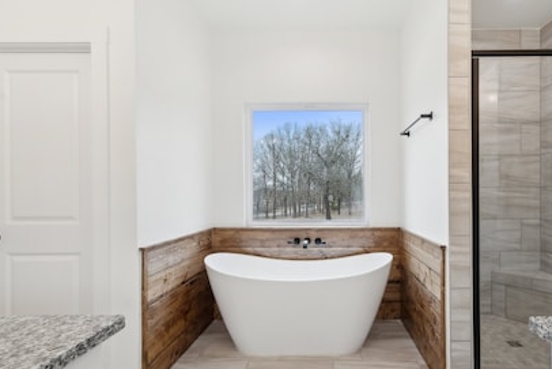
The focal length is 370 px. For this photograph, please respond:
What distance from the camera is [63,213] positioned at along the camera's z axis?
230 cm

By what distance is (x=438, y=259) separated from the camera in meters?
2.08

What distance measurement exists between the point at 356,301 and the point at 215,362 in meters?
1.03

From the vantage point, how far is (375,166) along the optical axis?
3.30 meters

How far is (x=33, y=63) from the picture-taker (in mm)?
2340

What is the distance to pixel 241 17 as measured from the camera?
10.5ft

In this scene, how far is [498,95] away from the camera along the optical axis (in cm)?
215

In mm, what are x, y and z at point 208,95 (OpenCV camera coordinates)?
(-559, -773, 3417)

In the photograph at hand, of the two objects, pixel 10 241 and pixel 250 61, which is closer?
pixel 10 241

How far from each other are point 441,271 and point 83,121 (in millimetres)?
2194

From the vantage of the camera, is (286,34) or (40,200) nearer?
(40,200)

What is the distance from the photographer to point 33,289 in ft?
7.58

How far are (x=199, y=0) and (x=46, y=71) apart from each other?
1.24 m

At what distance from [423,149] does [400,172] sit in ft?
2.57

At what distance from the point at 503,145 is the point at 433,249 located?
80cm

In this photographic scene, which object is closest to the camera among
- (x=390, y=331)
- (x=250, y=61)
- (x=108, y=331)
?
(x=108, y=331)

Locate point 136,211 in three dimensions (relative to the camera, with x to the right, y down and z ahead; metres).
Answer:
(-0.74, 0.15, 2.18)

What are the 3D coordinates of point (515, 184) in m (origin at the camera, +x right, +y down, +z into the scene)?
(1.53, 0.00, 2.17)

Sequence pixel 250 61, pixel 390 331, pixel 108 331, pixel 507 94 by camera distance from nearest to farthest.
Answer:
1. pixel 108 331
2. pixel 507 94
3. pixel 390 331
4. pixel 250 61

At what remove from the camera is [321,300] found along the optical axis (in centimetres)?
246

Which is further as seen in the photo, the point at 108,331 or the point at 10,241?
the point at 10,241

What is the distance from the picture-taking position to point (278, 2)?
9.63 ft

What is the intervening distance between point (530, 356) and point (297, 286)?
148 centimetres
